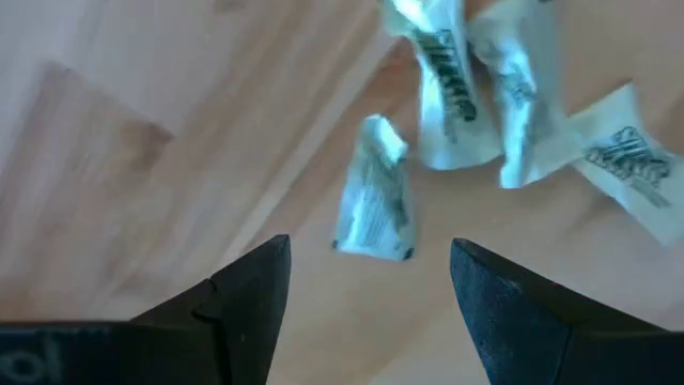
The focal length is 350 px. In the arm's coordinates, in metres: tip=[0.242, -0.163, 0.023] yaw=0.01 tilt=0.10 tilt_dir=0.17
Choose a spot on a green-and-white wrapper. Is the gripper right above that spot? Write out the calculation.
Green-and-white wrapper: pixel (376, 222)
Going straight down, the gripper lands at: (366, 229)
Offset right in the image ≈ 0.004 m
Offset up in the image ≈ 0.002 m
Image right, in the arm's axes = (cos(yaw), sin(yaw)) = (cos(0.01), sin(0.01)) = (1.000, 0.010)
Image up, in the arm's axes = (-sin(yaw), cos(yaw)) = (-0.010, 1.000)
Move = offset right * image right + offset up * image up = 0.004 * (1.000, 0.010) + 0.002 * (-0.010, 1.000) = (0.004, 0.002) m
Goal = tip + move = (0.242, -0.163) + (0.004, 0.002) = (0.246, -0.161) m
Distance to move = sqrt(0.004^2 + 0.002^2) = 0.004 m
Lined up (within 0.02 m)? 0.004 < 0.02, so yes
